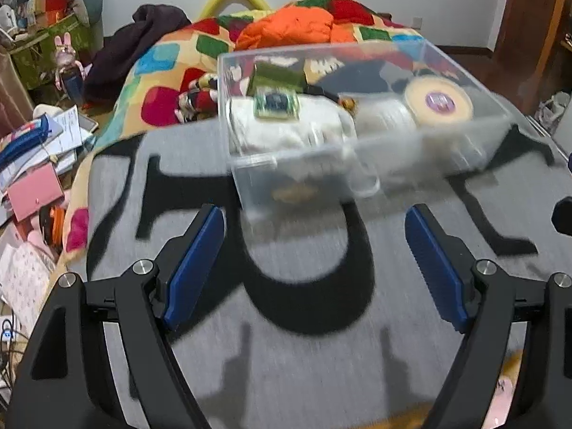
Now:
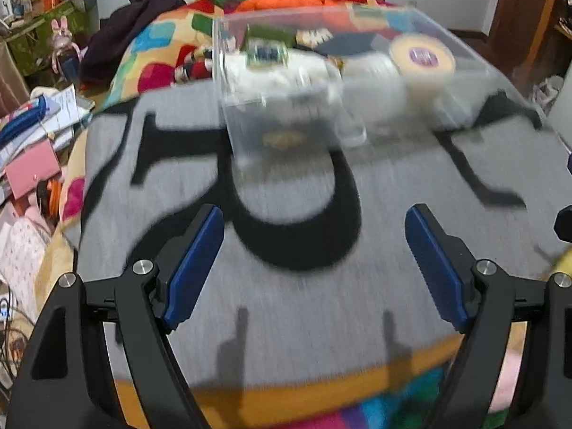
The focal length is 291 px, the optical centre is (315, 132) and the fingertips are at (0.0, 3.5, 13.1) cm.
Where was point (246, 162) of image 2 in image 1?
[256, 216]
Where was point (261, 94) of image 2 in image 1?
[272, 154]
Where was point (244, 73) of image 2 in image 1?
[252, 123]
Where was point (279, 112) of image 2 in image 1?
[290, 169]
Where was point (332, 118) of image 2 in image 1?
[346, 172]
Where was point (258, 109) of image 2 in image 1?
[269, 168]
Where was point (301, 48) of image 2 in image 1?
[312, 92]
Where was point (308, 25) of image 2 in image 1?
[316, 55]
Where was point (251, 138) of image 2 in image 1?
[261, 192]
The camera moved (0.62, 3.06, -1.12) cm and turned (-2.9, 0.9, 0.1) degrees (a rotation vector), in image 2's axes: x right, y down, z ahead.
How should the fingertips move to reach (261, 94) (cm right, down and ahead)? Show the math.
Match in image 1: (272, 154)
Lens distortion: small
Corrected for the turn = (272, 154) rotated by (2.9, -0.9, -0.1) degrees = (267, 139)
Shift in y = 139 − 94 = 45 px
Pixels from centre = 139 − 132 = 7 px
Depth = (focal length × move down − pixels from centre × move ahead) / shift = (291 × 3.06 − 7 × (-1.12)) / 45 = (890.46 − (-7.84)) / 45 = 898.3 / 45 = 20.0 cm
Right of the camera = (x − centre x) × depth / focal length = (261 − 315) × 20.0 / 291 = -3.7 cm
Down from the camera = (y − centre y) × depth / focal length = (94 − 132) × 20.0 / 291 = -2.6 cm
Offset = (right, down, depth) − fingertips = (-3.7, -2.6, 20.0) − (0.0, 3.5, 13.1) = (-3.7, -6.1, 6.9) cm
If I closed now, would that point be between the fingertips? no
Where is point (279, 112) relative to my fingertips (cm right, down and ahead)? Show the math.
Match in image 1: (290, 169)
Lens distortion: small
Corrected for the turn = (290, 169) rotated by (2.9, -0.9, -0.1) degrees = (286, 154)
Shift in y = 154 − 112 = 42 px
Pixels from centre = 154 − 132 = 22 px
Depth = (focal length × move down − pixels from centre × move ahead) / shift = (291 × 3.06 − 22 × (-1.12)) / 42 = (890.46 − (-24.64)) / 42 = 915.1 / 42 = 21.8 cm
Right of the camera = (x − centre x) × depth / focal length = (279 − 315) × 21.8 / 291 = -2.7 cm
Down from the camera = (y − centre y) × depth / focal length = (112 − 132) × 21.8 / 291 = -1.5 cm
Offset = (right, down, depth) − fingertips = (-2.7, -1.5, 21.8) − (0.0, 3.5, 13.1) = (-2.7, -5.0, 8.7) cm
If I closed now, would that point be between the fingertips? no
